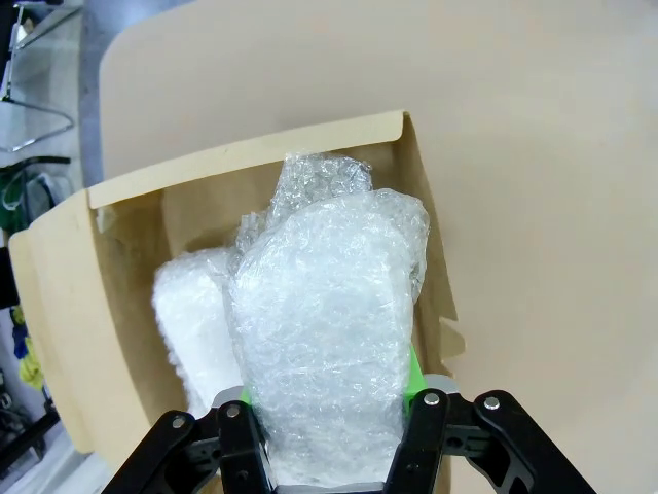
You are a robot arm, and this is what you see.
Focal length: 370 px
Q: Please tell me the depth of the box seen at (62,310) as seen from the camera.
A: 23 cm
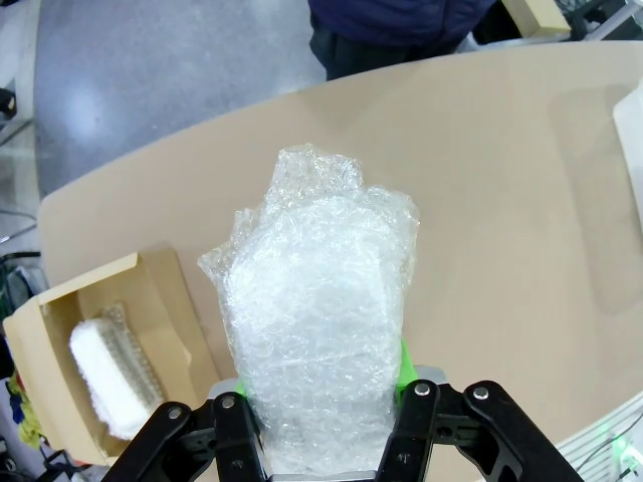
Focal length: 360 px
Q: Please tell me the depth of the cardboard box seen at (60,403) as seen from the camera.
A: 38 cm
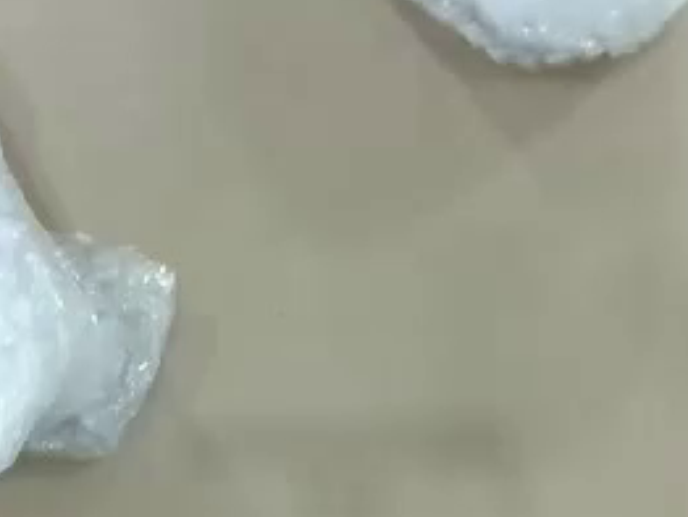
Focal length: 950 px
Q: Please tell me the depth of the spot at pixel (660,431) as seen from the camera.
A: 24 cm
